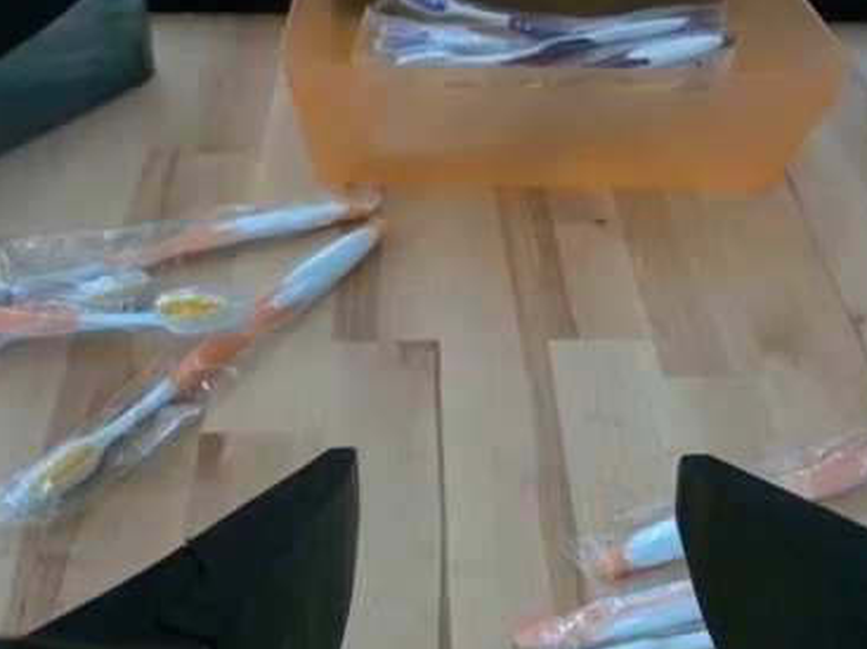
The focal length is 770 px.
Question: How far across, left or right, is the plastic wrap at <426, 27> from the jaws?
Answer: 25 millimetres to the left

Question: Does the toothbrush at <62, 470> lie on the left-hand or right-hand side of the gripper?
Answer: left

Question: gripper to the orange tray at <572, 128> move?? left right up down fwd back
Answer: 45 millimetres to the right, then 31 millimetres up, then 268 millimetres forward

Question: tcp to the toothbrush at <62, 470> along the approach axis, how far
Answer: approx. 123 millimetres

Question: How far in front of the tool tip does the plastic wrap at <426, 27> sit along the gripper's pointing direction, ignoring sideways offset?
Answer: approx. 352 millimetres

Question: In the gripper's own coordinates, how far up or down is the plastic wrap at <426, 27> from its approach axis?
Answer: 79 millimetres up

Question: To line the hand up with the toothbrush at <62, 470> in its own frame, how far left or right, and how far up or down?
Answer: 138 millimetres to the left, then 67 millimetres down

